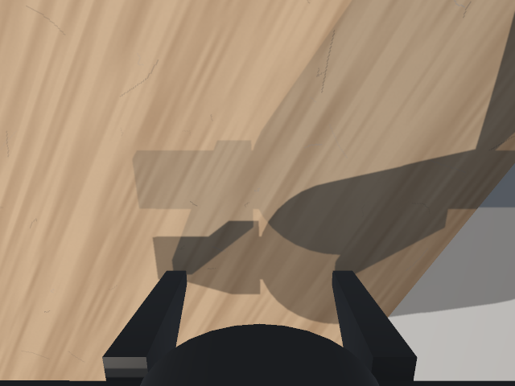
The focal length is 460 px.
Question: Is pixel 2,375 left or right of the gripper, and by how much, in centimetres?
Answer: Left: 10.8cm

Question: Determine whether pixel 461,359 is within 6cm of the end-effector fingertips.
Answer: No

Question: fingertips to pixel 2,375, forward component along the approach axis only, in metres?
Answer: Approx. 0.006m

